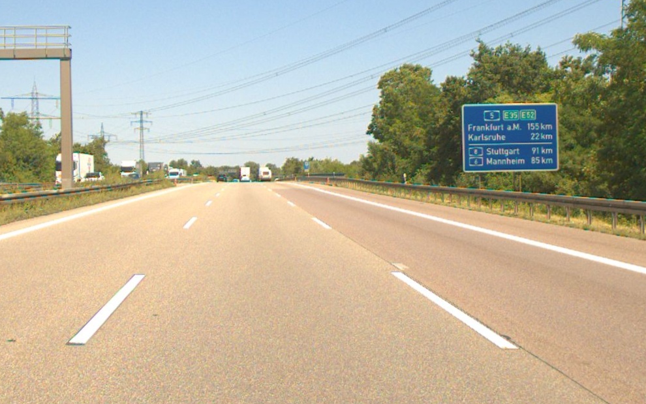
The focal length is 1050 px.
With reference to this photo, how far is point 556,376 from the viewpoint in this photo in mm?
7872

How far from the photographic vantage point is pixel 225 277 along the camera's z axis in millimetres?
14811

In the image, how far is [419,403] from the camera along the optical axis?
700cm

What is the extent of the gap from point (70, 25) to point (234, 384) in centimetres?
4408

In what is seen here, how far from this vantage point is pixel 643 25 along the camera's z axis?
35.0m

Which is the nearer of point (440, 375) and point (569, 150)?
point (440, 375)

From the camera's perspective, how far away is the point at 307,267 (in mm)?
16200

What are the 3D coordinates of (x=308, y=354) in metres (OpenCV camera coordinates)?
(-0.12, 1.21, 8.82)

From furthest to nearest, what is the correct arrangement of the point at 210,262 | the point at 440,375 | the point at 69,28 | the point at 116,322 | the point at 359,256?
the point at 69,28, the point at 359,256, the point at 210,262, the point at 116,322, the point at 440,375

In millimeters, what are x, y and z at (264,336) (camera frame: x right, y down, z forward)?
(-543, 1177, 9719)

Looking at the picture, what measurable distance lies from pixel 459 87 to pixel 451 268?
173ft

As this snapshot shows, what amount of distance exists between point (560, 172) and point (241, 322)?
1699 inches

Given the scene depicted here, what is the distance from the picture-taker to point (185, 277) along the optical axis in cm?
1467

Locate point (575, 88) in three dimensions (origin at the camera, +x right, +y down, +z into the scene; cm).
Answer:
(1288, -555, 5454)

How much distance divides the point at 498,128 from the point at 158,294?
38978 millimetres

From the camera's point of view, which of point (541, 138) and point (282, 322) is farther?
point (541, 138)

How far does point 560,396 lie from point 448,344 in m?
2.15

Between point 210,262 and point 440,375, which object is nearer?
point 440,375

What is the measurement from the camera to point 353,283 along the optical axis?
1436 cm

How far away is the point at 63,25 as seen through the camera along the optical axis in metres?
49.0

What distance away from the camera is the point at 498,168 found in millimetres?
50103

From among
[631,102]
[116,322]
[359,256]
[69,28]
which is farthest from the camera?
[69,28]

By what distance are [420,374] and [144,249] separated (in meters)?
12.2
